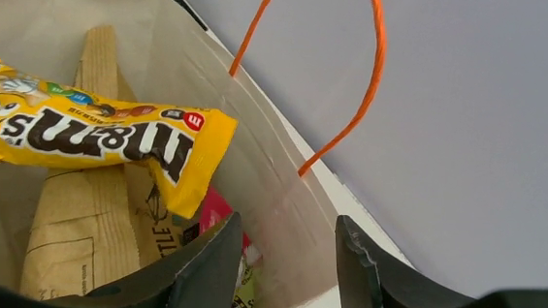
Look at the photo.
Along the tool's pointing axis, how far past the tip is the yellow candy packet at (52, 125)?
about 42 millimeters
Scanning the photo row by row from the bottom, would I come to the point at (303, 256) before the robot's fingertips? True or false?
true
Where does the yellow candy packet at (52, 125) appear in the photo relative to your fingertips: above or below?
above
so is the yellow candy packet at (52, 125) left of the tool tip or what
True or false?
true
